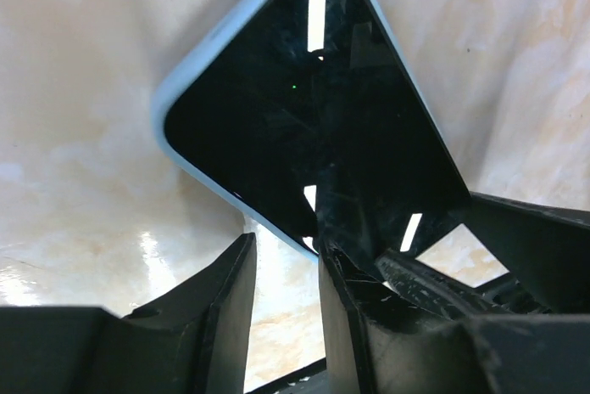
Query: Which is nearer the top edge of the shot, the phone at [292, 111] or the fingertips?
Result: The phone at [292, 111].
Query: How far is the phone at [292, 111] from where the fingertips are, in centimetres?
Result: 5.5 cm.
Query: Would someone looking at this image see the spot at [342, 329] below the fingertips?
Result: Yes.
